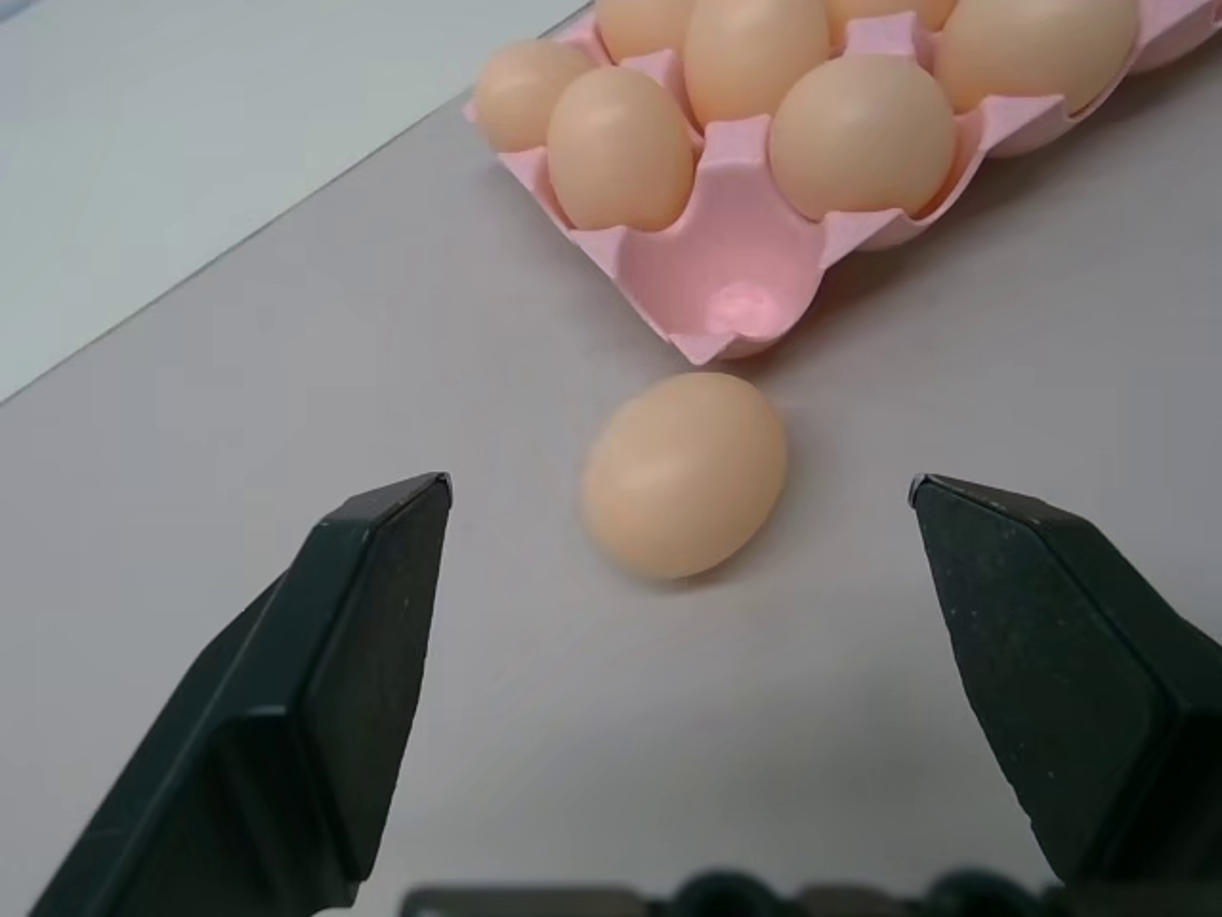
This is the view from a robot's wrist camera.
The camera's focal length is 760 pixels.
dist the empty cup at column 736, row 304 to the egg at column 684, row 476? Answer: 68mm
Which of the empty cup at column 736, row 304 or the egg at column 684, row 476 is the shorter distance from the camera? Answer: the egg
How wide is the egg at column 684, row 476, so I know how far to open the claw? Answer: 44mm
